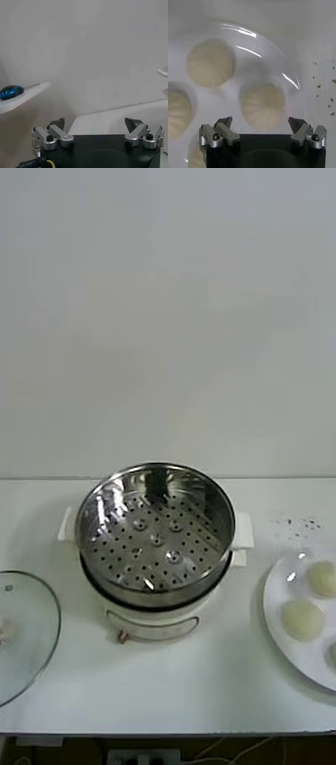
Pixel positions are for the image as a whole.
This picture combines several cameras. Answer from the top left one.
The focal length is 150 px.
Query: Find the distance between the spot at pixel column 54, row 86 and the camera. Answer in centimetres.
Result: Roughly 75.7 centimetres.
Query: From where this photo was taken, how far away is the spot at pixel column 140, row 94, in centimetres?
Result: I'd estimate 69.4 centimetres.
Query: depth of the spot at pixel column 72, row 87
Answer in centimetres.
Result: Somewhere near 74.2 centimetres.
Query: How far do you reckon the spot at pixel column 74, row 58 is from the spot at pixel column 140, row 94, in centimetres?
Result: approx 35.4 centimetres
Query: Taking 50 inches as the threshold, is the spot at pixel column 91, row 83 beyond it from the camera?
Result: No
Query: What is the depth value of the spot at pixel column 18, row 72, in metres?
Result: Depth: 0.774 metres.
